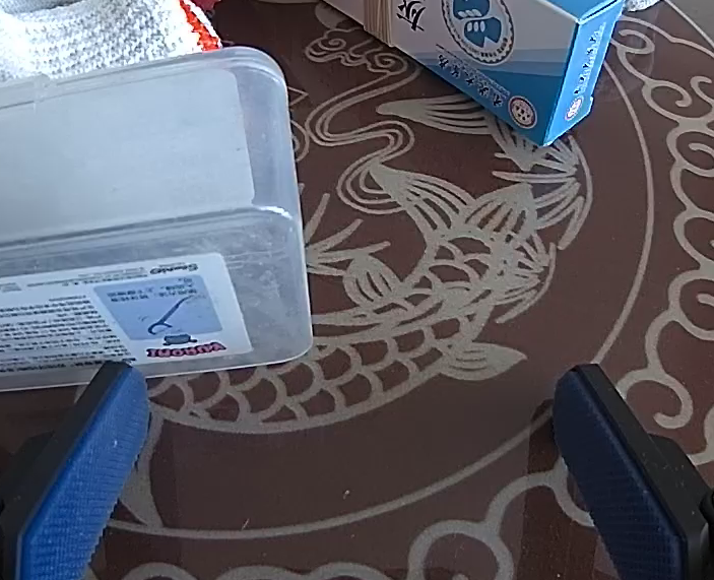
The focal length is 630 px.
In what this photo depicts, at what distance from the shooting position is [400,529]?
110 mm

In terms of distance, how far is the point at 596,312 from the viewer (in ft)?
0.433

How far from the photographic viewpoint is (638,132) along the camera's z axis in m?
0.160

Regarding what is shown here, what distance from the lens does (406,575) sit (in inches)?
4.16

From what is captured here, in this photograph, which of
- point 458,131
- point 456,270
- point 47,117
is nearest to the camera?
point 47,117

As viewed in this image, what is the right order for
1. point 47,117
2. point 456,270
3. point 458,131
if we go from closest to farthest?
point 47,117 < point 456,270 < point 458,131

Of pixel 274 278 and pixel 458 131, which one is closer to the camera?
pixel 274 278

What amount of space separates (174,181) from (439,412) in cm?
7.0

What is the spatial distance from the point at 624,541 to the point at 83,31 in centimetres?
14.0

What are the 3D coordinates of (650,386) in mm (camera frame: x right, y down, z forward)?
(63, 22, 123)

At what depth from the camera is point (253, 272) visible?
0.090 metres

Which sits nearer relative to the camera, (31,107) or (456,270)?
(31,107)

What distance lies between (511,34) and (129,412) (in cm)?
11.7

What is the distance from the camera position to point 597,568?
0.105m

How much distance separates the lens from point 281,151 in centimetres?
8.3

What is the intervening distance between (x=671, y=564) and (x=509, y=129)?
121 millimetres

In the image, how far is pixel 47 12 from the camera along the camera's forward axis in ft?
0.394

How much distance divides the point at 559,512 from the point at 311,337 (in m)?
0.062

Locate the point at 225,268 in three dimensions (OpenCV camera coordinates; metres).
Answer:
(-0.019, -0.003, 0.088)

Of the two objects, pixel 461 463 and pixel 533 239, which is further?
pixel 533 239

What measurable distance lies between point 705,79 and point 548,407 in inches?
5.07

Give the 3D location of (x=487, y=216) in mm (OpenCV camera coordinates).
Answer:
(31, -17, 145)

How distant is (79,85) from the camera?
7.9cm
